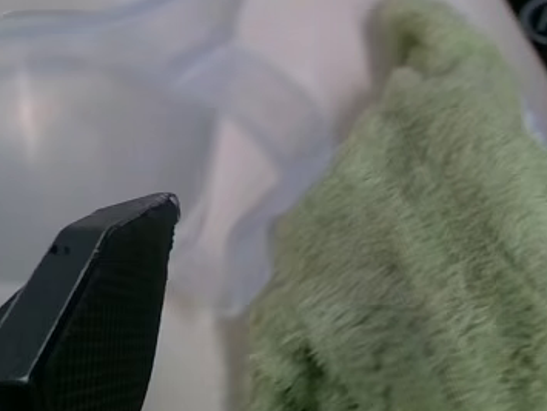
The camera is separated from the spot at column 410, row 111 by seventeen centimetres.
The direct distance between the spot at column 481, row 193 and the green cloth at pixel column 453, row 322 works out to three centimetres.
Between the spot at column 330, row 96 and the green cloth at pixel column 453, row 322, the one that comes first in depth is the green cloth at pixel column 453, row 322.
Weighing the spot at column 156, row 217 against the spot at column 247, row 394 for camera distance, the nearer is the spot at column 156, row 217.
